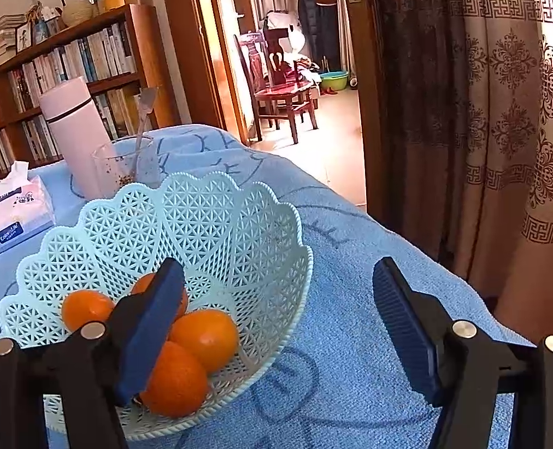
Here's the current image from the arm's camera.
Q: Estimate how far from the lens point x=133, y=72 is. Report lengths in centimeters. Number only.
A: 110.3
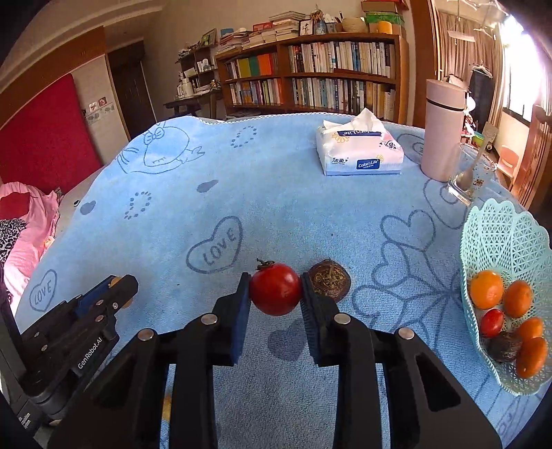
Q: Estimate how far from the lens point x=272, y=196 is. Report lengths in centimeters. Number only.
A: 27.2
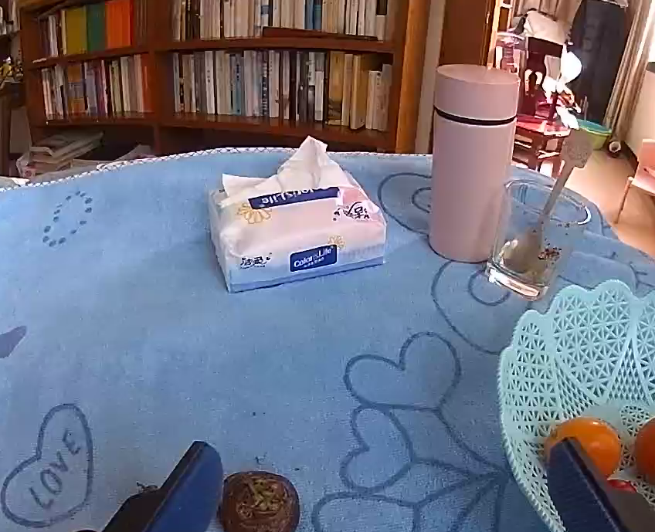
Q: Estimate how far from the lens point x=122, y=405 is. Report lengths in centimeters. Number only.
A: 25.3
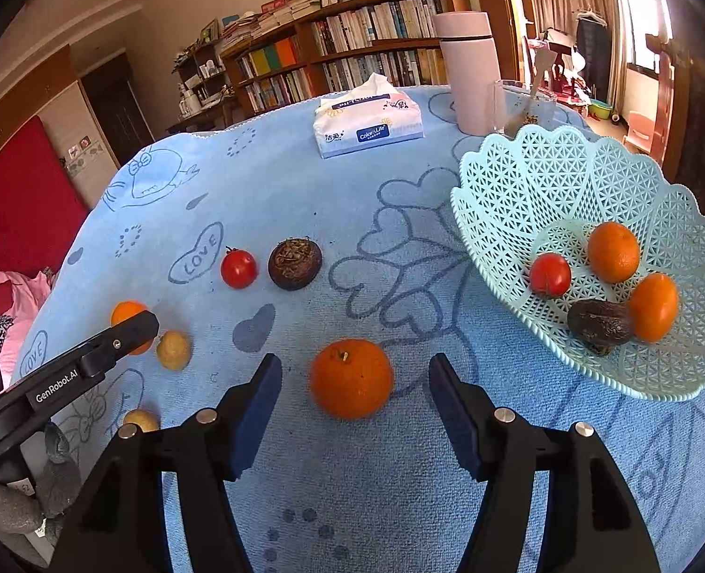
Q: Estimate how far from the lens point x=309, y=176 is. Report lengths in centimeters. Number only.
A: 29.4
